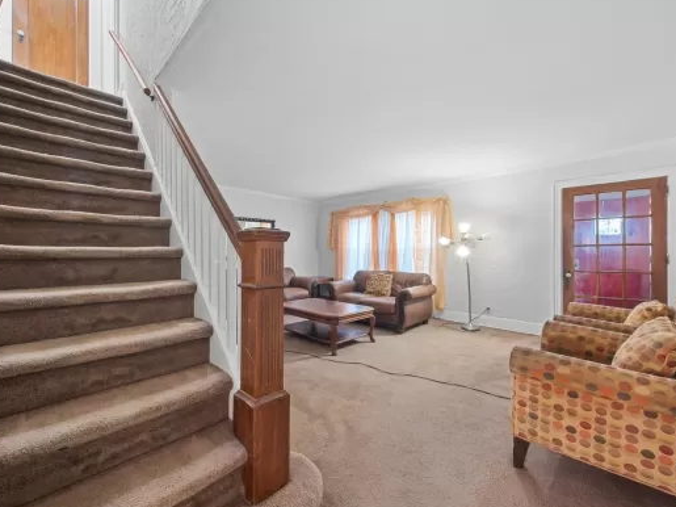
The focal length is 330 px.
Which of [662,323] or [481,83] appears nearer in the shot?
[662,323]

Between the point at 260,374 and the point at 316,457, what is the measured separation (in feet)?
2.59

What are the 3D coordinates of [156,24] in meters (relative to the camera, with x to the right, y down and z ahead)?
(-1.34, -1.70, 2.53)

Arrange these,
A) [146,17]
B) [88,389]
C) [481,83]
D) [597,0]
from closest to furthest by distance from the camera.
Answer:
[88,389]
[597,0]
[481,83]
[146,17]

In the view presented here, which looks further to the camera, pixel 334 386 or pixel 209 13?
pixel 334 386

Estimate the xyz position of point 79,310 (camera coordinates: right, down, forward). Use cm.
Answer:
(-104, 23, 138)

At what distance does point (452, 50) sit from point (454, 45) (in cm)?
5

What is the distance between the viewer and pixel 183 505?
1.07m

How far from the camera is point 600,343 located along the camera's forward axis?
195 cm

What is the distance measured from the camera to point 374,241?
604 cm

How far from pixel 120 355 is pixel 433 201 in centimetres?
477

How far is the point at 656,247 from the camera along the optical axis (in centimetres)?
337

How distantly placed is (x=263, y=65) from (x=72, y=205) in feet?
4.65

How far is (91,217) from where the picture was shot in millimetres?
1707

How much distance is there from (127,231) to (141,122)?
134cm

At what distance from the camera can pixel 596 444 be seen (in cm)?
135

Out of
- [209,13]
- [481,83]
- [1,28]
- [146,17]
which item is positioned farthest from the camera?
[1,28]

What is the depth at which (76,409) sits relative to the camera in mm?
1136

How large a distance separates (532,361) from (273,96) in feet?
8.19

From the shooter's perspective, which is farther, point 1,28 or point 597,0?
point 1,28

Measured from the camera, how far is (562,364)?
1402 millimetres

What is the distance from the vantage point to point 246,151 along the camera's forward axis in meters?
4.04

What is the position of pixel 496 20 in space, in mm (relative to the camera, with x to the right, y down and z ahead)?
(827, -1205, 1706)
